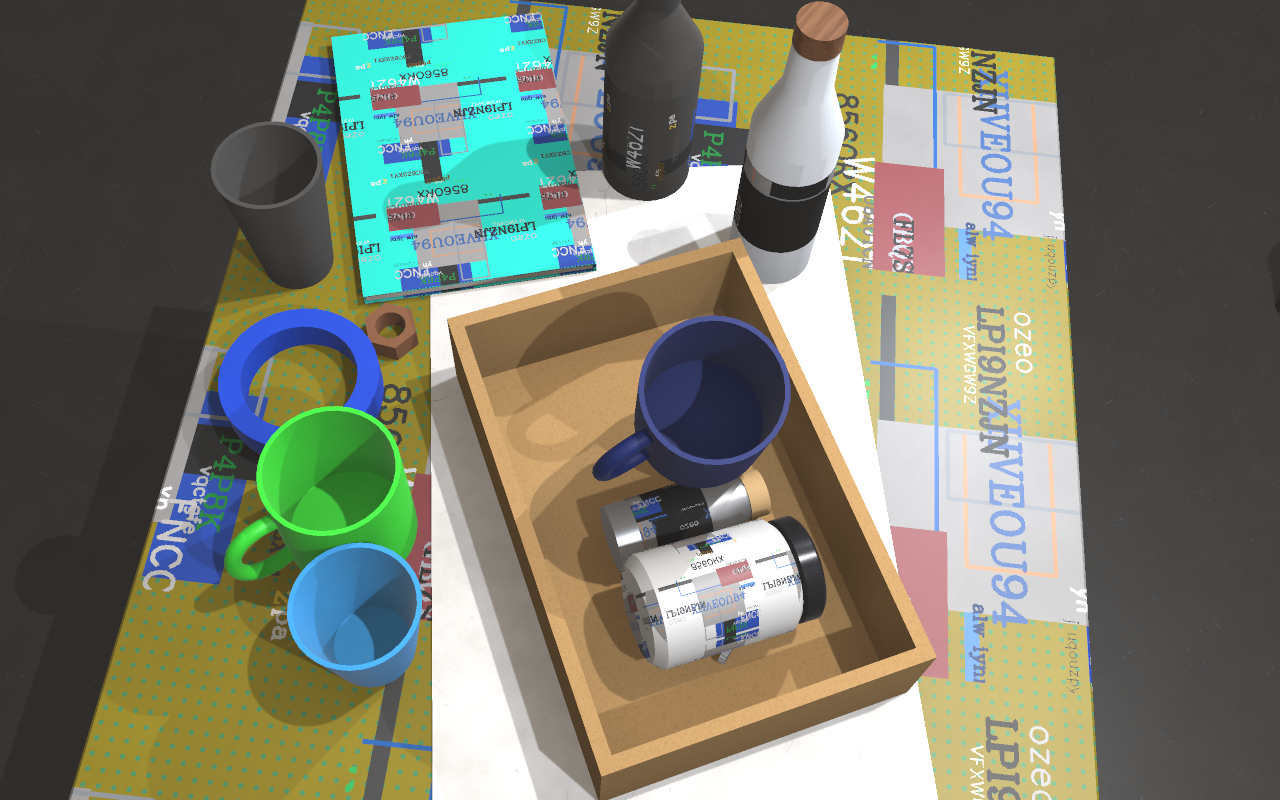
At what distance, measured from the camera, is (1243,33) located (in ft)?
6.353

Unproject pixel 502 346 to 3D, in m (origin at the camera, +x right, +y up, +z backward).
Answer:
(-0.091, 0.035, -0.861)

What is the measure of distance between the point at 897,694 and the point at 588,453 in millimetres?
249

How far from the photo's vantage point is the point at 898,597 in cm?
75.2

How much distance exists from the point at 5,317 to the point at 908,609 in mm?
1305

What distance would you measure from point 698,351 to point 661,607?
0.160 m

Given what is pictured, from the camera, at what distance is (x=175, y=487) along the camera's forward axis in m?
0.846

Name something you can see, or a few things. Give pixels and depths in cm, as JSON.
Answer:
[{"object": "cup", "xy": [274, 178], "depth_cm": 88.8}, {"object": "book", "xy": [458, 158], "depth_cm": 96.4}]

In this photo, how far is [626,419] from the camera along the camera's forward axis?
0.878 m

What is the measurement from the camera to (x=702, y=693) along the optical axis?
79.4 centimetres

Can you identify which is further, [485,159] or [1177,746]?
[1177,746]

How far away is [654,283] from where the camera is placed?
2.817 feet

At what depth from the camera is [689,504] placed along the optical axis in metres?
0.805

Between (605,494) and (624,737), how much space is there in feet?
0.518

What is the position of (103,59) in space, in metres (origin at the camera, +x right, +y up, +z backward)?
(-0.747, 0.474, -1.820)

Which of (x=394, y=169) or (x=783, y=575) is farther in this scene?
(x=394, y=169)

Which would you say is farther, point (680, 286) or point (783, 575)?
point (680, 286)

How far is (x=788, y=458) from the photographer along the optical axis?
0.870 meters
